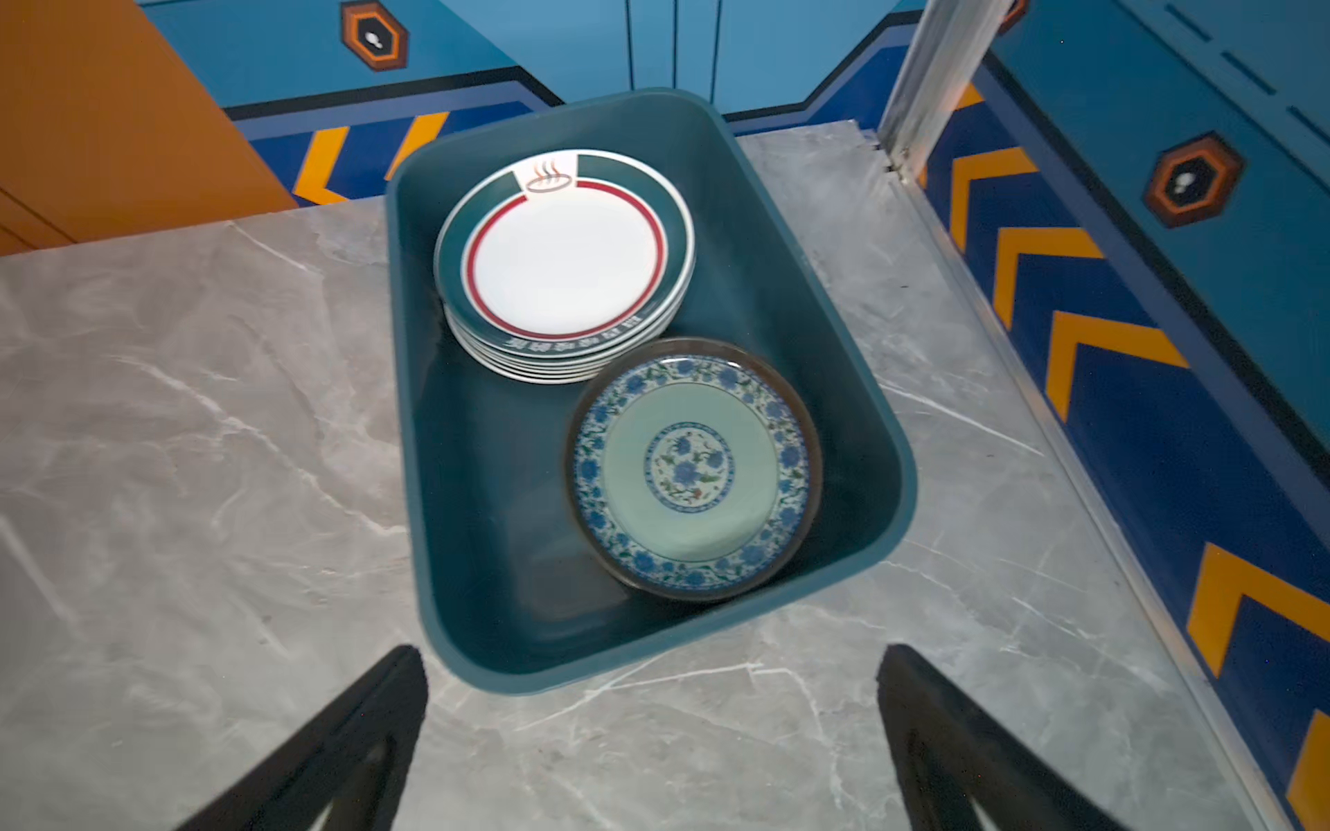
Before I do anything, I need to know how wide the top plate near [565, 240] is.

roughly 18.2cm

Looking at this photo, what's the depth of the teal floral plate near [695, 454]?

roughly 28.9cm

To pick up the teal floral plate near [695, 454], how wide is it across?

roughly 14.9cm

